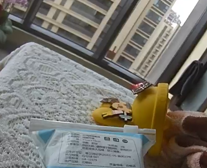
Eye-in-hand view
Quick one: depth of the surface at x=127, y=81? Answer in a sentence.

That's 2.06 meters.

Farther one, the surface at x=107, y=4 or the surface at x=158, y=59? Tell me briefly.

Probably the surface at x=158, y=59.

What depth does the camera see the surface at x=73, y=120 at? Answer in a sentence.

It's roughly 0.26 meters from the lens.

